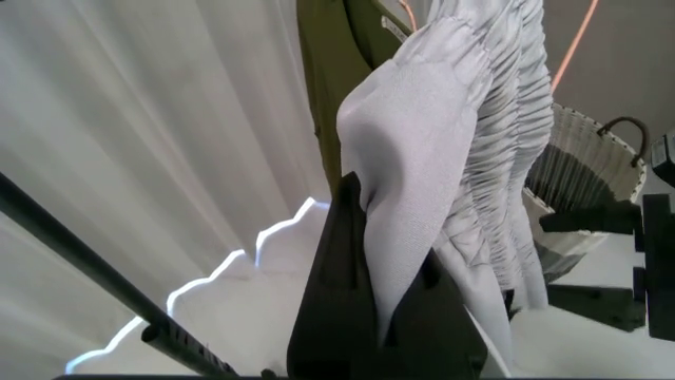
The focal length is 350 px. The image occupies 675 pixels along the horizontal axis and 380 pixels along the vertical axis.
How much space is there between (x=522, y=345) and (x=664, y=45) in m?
1.150

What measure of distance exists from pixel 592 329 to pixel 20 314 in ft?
5.589

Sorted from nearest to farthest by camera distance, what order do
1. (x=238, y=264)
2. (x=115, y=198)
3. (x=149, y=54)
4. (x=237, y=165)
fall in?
(x=149, y=54) → (x=115, y=198) → (x=237, y=165) → (x=238, y=264)

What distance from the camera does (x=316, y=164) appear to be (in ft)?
4.638

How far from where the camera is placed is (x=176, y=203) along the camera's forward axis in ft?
3.719

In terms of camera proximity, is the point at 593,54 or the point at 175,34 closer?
the point at 175,34

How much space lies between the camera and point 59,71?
76.9cm

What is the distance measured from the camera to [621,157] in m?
0.897

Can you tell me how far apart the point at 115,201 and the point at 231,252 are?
50.7 cm

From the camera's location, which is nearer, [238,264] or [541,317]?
[541,317]

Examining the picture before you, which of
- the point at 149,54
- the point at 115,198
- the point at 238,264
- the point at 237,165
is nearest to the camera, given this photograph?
the point at 149,54

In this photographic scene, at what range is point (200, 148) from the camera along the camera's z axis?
1.074m

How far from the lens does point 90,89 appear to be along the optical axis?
2.702 ft

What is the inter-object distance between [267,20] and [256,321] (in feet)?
3.298

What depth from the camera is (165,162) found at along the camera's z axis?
40.66 inches

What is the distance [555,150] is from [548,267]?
41.8 cm

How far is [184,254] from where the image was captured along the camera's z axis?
126.4 centimetres

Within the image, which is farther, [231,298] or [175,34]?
[231,298]

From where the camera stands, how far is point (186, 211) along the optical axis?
1173mm

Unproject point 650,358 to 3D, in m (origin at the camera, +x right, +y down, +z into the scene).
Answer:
(0.878, 0.466, 0.944)

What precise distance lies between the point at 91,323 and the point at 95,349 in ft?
0.485

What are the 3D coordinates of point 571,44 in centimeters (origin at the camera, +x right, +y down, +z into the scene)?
(96.9, -60.3, 138.8)

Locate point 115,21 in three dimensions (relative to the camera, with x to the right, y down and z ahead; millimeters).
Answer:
(-514, -396, 786)
